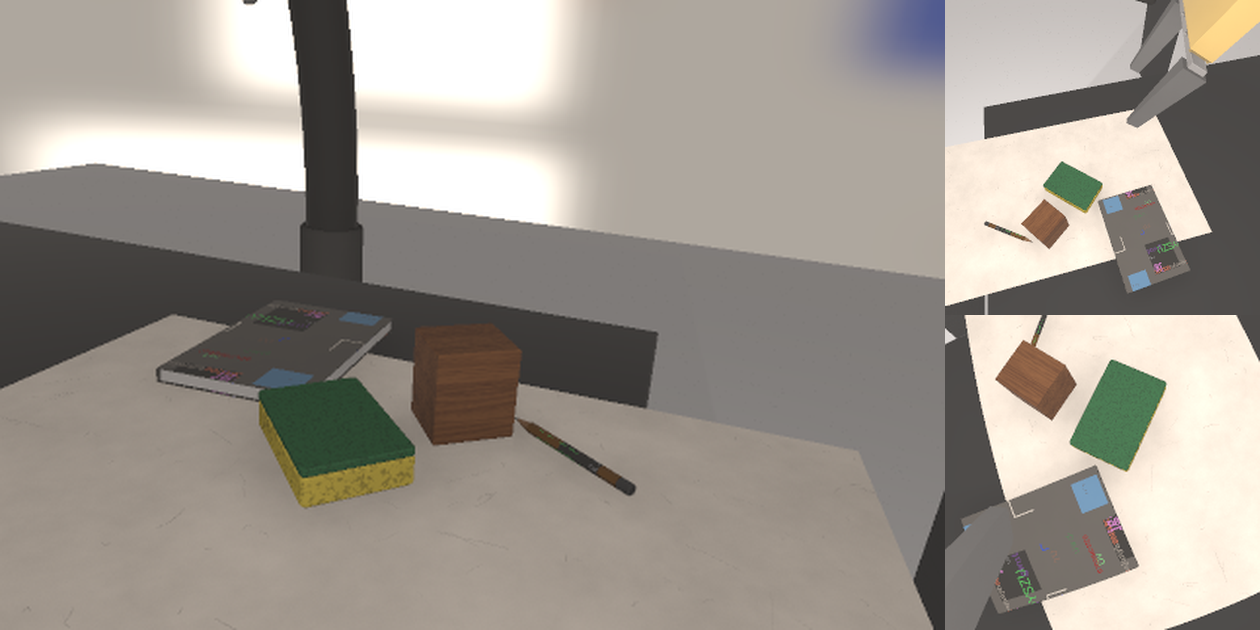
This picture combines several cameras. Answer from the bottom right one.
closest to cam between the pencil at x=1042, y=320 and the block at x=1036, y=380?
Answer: the block
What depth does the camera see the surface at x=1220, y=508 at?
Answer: about 39.1 cm
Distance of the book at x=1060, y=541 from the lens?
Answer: about 39.9 cm
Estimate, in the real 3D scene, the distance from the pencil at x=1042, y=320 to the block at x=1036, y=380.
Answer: about 12.4 cm
